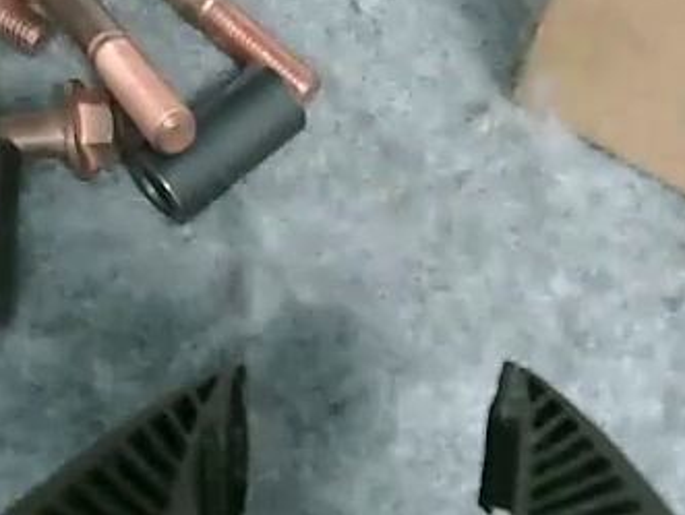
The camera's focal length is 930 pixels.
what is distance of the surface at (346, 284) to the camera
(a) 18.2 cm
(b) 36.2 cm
(a) 18.2 cm
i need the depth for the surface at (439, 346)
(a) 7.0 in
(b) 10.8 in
(a) 7.0 in
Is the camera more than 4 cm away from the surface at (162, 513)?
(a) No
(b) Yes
(b) Yes
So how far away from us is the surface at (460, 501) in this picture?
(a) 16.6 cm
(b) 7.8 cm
(a) 16.6 cm
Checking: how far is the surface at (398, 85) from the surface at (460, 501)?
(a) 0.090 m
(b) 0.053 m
(a) 0.090 m
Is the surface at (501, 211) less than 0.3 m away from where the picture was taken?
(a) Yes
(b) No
(a) Yes
